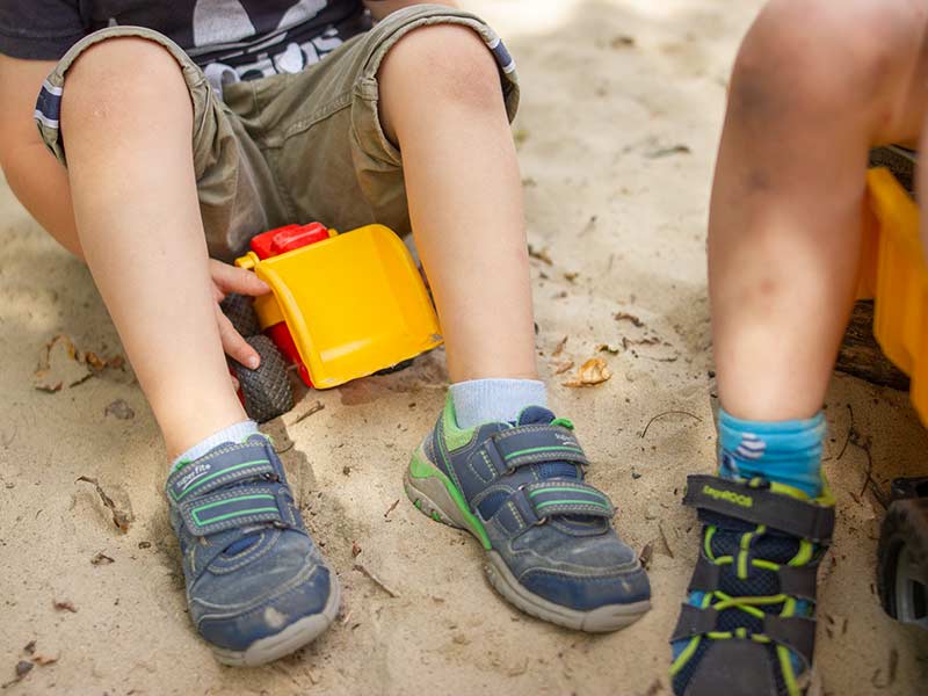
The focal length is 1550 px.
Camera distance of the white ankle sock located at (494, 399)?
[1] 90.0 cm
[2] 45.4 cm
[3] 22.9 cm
[1] 90.0 cm
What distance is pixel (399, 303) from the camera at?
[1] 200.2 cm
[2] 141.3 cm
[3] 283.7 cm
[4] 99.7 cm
[4] 99.7 cm
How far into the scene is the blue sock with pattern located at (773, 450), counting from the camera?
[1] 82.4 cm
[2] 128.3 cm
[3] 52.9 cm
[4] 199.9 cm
[1] 82.4 cm
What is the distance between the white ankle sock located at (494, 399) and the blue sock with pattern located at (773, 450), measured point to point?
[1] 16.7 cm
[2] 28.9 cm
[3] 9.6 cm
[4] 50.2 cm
[1] 16.7 cm
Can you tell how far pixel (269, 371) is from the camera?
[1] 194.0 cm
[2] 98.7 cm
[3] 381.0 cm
[2] 98.7 cm
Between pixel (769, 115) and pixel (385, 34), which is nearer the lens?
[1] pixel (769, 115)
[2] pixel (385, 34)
[1] pixel (769, 115)
